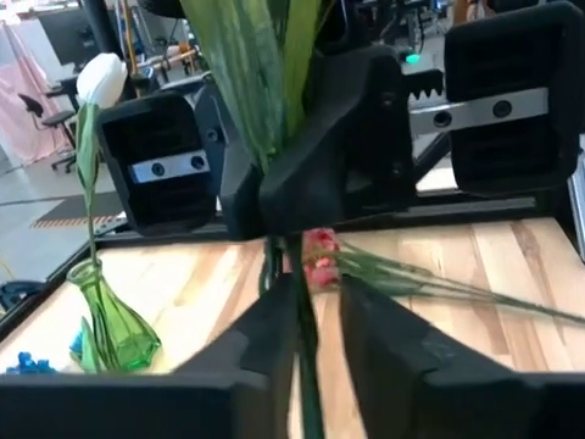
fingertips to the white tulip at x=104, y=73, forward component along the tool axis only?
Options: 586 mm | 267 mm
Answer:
267 mm
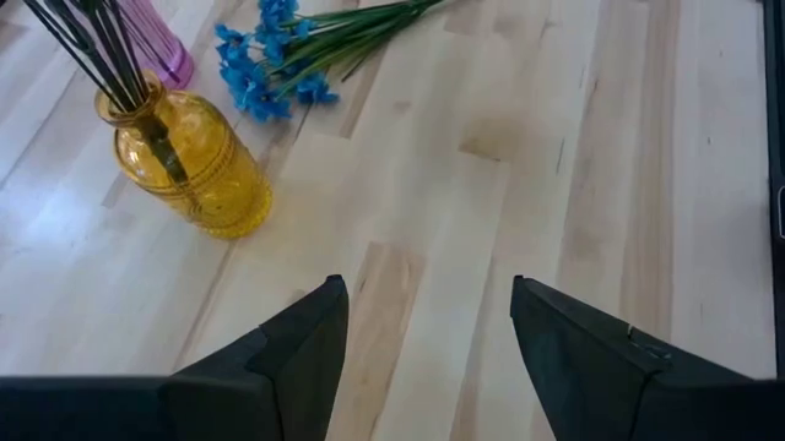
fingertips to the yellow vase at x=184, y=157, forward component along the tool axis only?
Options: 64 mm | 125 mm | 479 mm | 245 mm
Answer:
125 mm
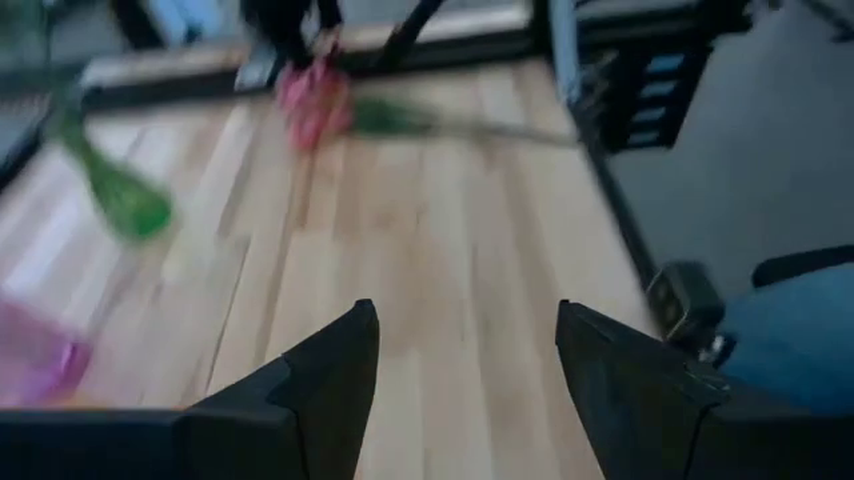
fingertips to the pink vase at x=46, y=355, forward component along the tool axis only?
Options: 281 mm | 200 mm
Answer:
200 mm
